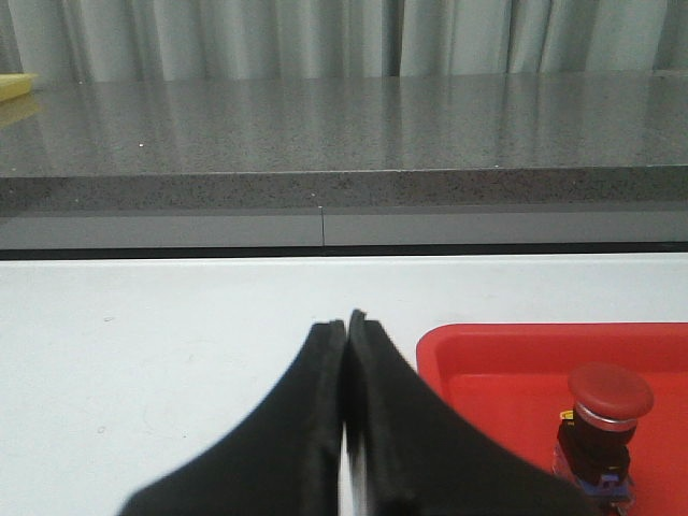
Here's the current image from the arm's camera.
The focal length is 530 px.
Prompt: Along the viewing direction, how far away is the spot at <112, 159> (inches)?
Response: about 23.2 in

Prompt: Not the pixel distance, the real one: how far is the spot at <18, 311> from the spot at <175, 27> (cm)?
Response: about 78.4 cm

